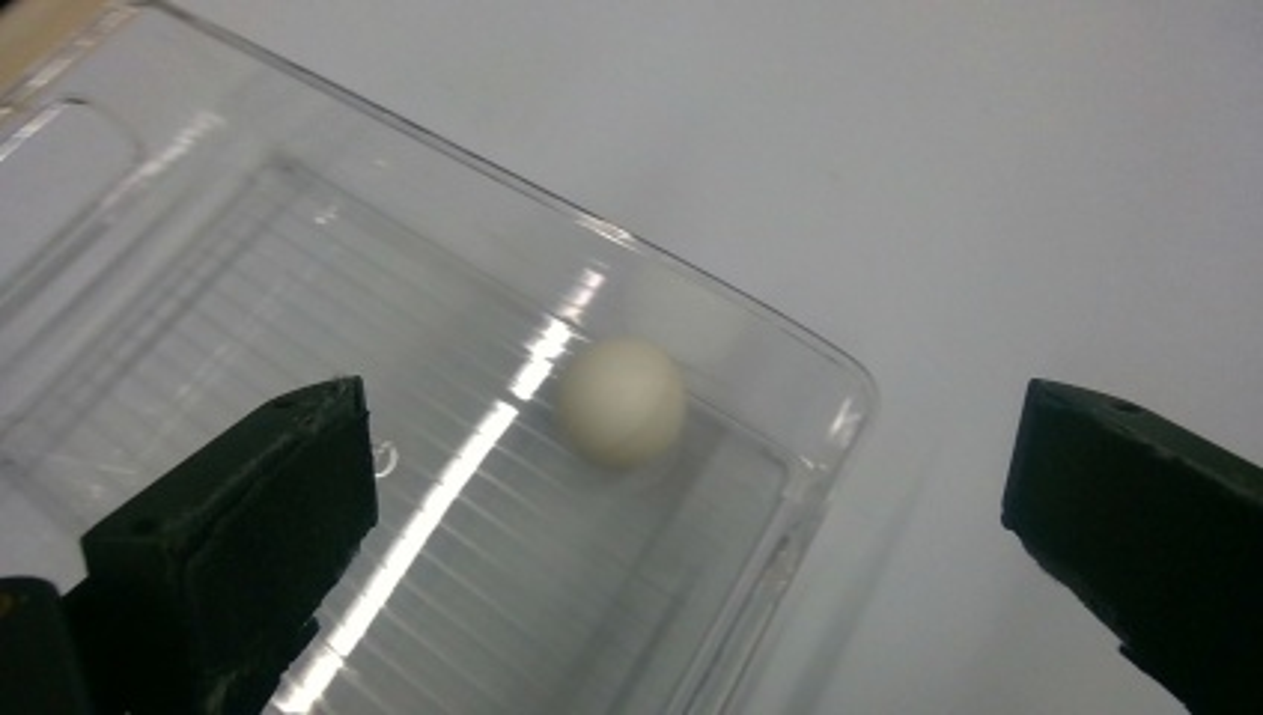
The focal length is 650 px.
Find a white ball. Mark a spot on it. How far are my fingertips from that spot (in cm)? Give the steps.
Where the fingertips would meet: at (686, 400), depth ~ 11.4 cm
White ball: at (621, 403), depth ~ 18.7 cm
Forward = object depth - fingertip depth = 18.7 - 11.4 = 7.3 cm
Right of the fingertips ~ -1.3 cm
Down from the fingertips ~ 0.6 cm
Distance = sqrt(forward**2 + right**2 + down**2) = sqrt(7.3**2 + (-1.3)**2 + 0.6**2) = 7.4 cm
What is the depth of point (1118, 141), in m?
0.26
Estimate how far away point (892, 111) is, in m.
0.27
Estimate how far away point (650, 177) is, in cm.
26.6
